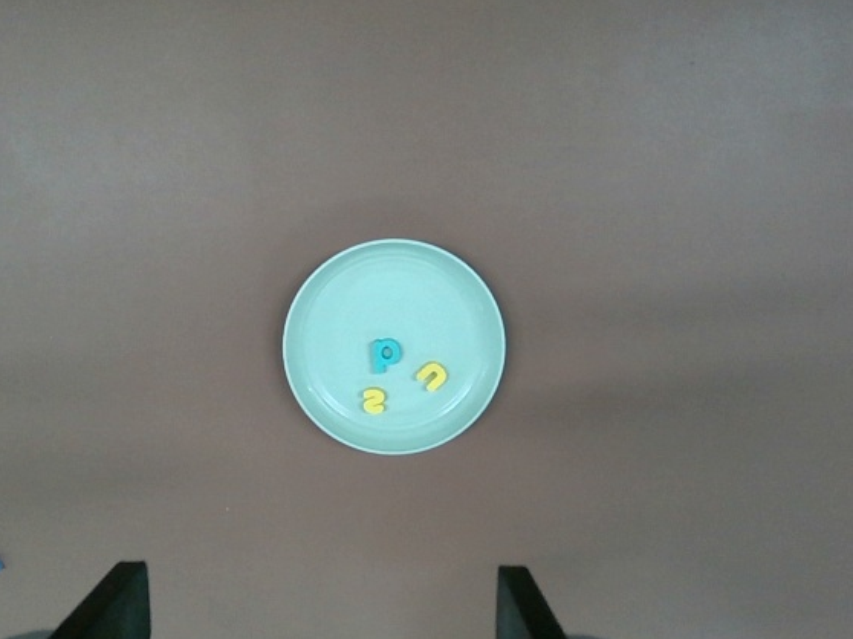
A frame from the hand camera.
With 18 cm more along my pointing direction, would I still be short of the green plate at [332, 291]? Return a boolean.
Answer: True
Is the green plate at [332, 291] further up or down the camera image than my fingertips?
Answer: Up.
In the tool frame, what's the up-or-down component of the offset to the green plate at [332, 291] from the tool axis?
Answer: Up: 8.1 cm.
